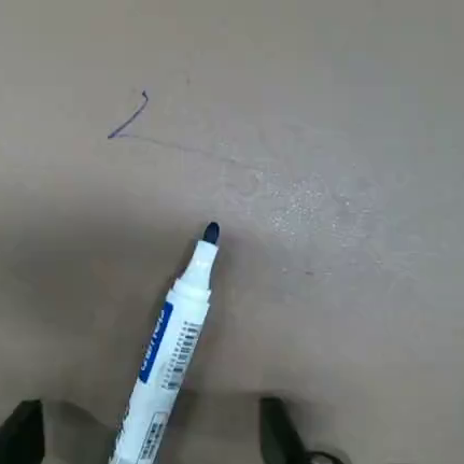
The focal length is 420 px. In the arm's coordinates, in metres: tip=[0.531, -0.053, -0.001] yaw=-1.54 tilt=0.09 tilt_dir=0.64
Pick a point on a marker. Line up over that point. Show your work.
Marker: at (166, 361)
Where the gripper would land: (155, 406)
Gap right in the picture: about 0.006 m
Gap up in the picture: about 0.021 m
Picture right, in the arm's axes = (cos(yaw), sin(yaw)) = (cos(-1.54), sin(-1.54)) = (0.031, -1.000)
Picture up, in the arm's axes = (-sin(yaw), cos(yaw)) = (1.000, 0.031)
Move = gap right * picture right + gap up * picture up = 0.006 * (0.031, -1.000) + 0.021 * (1.000, 0.031) = (0.021, -0.005) m
New position = tip + move = (0.531, -0.053) + (0.021, -0.005) = (0.552, -0.058) m
Distance to move = sqrt(0.021^2 + (-0.005)^2) = 0.022 m
Lined up before moving (within 0.02 m)? 0.022 >= 0.02, so no
